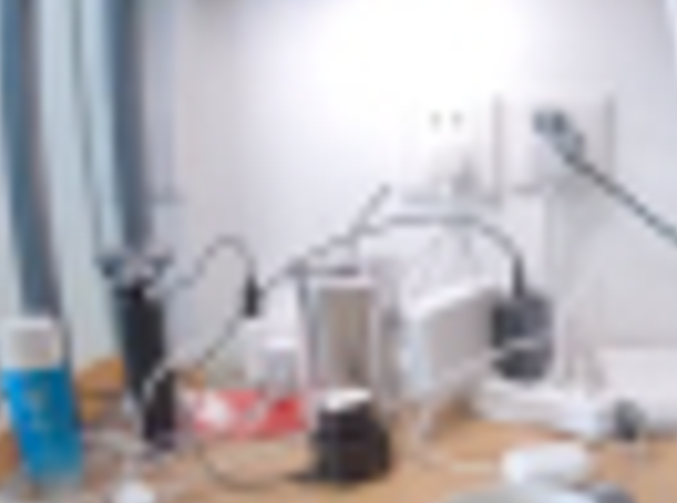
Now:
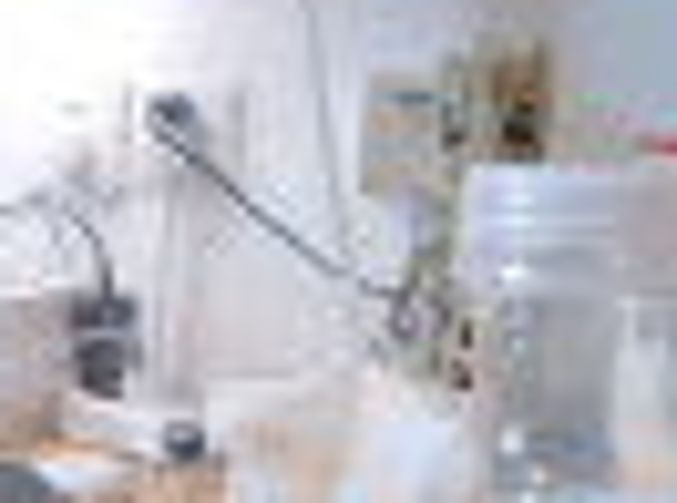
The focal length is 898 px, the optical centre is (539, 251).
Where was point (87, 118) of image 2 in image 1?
[463, 129]
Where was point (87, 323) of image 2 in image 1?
[508, 322]
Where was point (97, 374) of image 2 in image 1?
[518, 364]
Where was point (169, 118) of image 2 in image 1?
[554, 130]
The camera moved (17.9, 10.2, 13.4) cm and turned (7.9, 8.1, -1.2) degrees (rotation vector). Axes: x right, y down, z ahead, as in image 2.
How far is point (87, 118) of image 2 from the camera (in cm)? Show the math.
Match in image 1: (463, 129)
Lens distortion: too large to triangulate
Depth by eye ≈ 62.9 cm
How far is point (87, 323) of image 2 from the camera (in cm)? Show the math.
Match in image 1: (508, 322)
Lens distortion: too large to triangulate
Depth by eye ≈ 55.0 cm
